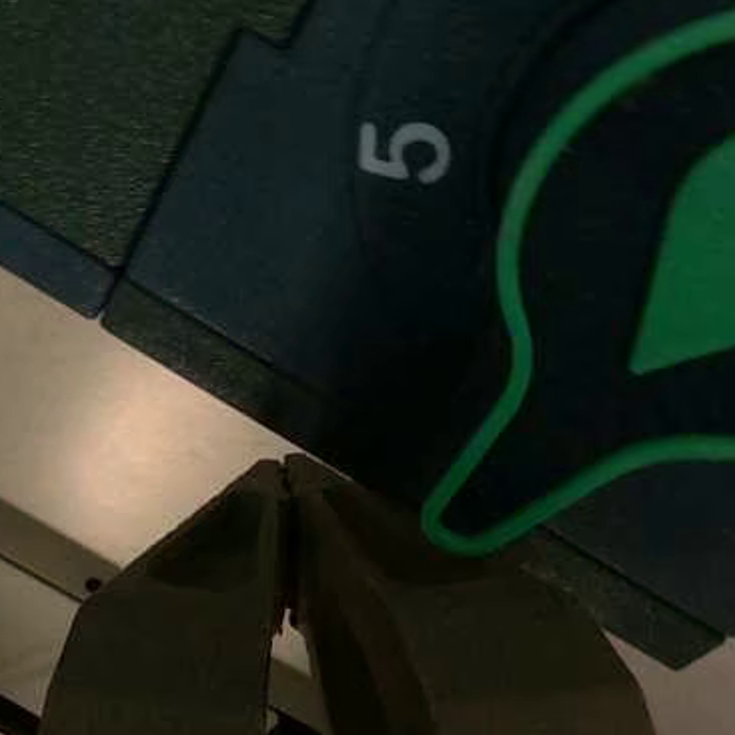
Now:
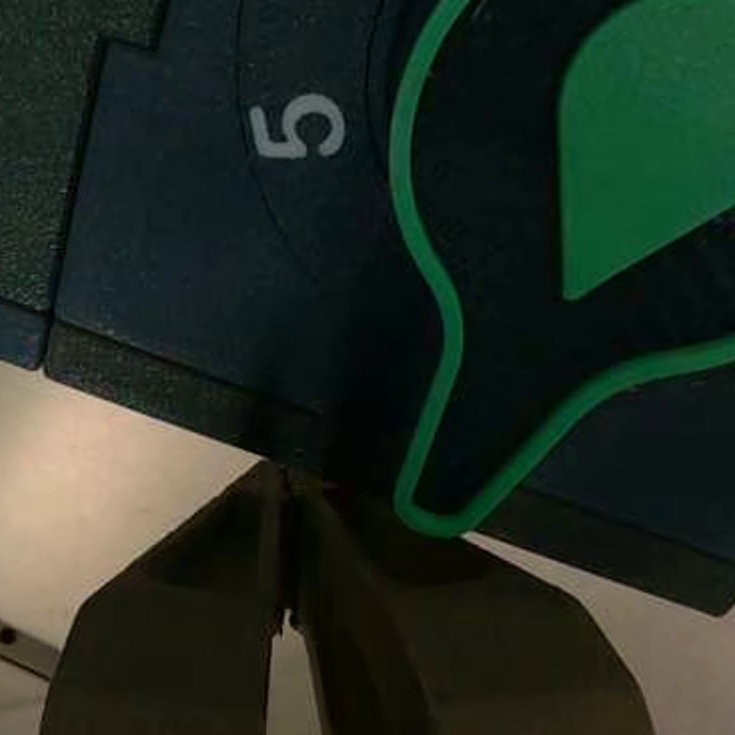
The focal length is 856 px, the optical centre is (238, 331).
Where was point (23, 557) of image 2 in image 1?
[135, 491]
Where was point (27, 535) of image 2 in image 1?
[141, 468]
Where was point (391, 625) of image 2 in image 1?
on the gripper
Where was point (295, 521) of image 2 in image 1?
on the gripper
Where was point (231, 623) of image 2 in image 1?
on the gripper
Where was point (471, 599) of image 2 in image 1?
on the gripper
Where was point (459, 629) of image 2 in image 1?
on the gripper
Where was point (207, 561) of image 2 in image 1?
on the gripper
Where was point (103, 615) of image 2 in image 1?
on the gripper
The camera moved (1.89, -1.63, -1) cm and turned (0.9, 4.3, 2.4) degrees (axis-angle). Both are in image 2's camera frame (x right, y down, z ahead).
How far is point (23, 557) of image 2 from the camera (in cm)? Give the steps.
Match in image 1: (135, 491)
Lens distortion: small
With the camera's turn undone = (135, 491) rotated by (-0.9, -4.3, -2.4) degrees = (76, 513)
Disparity in x = 76 - 23 = 53 px
Pixels from centre = 76 - 238 = -162 px
Depth = (focal length × move right - pixels from centre × move ahead) / disparity = (856 × 1.89 - (-162) × (-1)) / 53 = (1617.84 - 162) / 53 = 1455.84 / 53 = 27.5 cm
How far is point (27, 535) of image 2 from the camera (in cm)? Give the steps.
Match in image 1: (141, 468)
Lens distortion: small
With the camera's turn undone = (141, 468) rotated by (-0.9, -4.3, -2.4) degrees = (81, 489)
Disparity in x = 81 - 27 = 54 px
Pixels from centre = 81 - 238 = -157 px
Depth = (focal length × move right - pixels from centre × move ahead) / disparity = (856 × 1.89 - (-157) × (-1)) / 54 = (1617.84 - 157) / 54 = 1460.84 / 54 = 27.1 cm
